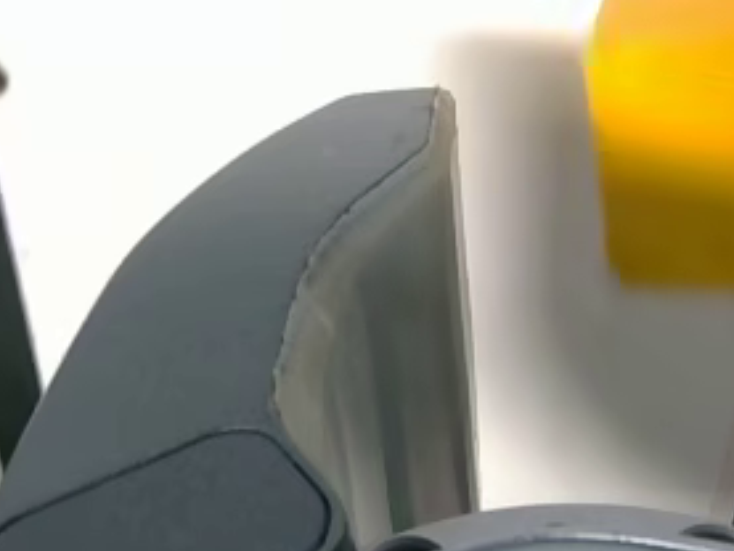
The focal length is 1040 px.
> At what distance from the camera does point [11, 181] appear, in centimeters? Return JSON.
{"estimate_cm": 23.6}
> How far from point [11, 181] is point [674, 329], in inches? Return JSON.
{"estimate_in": 5.8}
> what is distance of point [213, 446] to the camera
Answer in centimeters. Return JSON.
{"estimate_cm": 7.6}
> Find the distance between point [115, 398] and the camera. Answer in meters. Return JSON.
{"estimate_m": 0.082}
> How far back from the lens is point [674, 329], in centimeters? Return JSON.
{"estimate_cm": 20.1}
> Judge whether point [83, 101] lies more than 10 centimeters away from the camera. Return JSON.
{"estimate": true}
